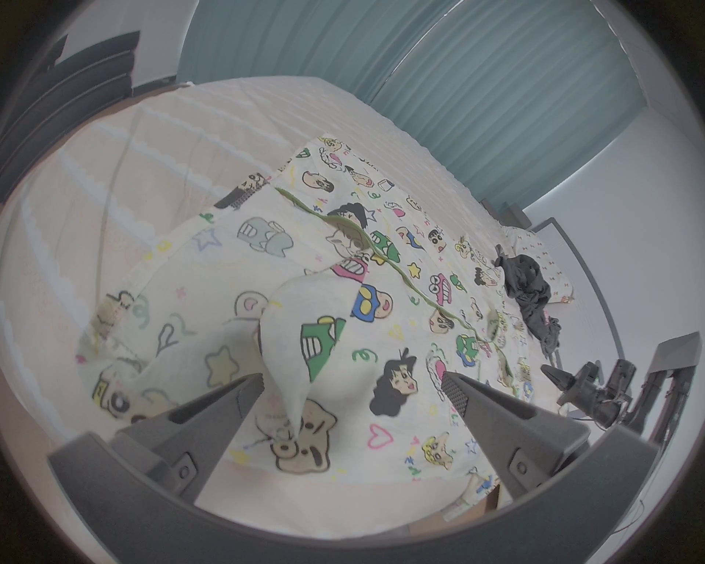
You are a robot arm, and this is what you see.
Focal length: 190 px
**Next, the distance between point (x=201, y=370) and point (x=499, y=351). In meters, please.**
Approx. 0.403 m.

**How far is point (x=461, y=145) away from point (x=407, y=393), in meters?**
Approx. 1.665 m.

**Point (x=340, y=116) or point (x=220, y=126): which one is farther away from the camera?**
Point (x=340, y=116).

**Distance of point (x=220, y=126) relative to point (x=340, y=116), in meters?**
Approx. 0.409 m.

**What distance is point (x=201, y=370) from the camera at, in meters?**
Approx. 0.085 m.

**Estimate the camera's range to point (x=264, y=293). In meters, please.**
Approx. 0.128 m.

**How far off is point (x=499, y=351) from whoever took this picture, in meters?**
Approx. 0.273 m.

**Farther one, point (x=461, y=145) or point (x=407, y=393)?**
Point (x=461, y=145).

